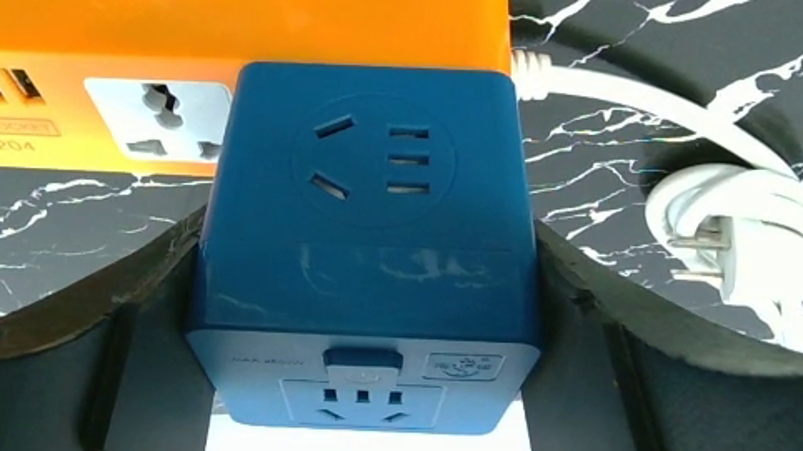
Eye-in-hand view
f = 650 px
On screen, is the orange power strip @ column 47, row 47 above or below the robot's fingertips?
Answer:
above
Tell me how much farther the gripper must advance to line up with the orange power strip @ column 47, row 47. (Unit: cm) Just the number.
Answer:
2.3
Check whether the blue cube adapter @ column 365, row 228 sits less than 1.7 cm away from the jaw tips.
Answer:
no
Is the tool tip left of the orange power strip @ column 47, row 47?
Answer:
no
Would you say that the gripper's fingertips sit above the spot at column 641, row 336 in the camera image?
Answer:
yes
